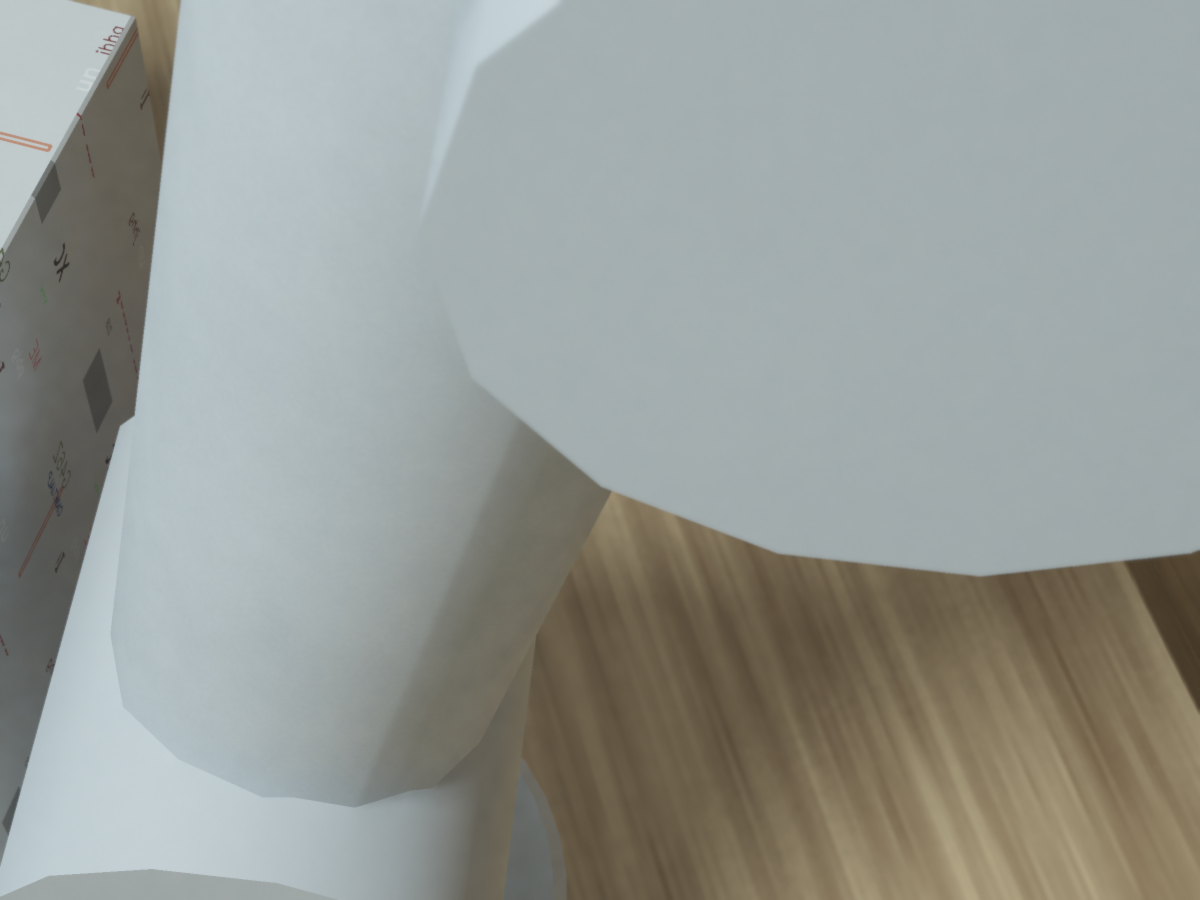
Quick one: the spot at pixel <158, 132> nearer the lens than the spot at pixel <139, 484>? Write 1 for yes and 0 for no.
0
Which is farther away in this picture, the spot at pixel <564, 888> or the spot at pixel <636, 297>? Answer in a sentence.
The spot at pixel <564, 888> is the more distant one.
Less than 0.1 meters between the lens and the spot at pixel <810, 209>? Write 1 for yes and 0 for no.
0
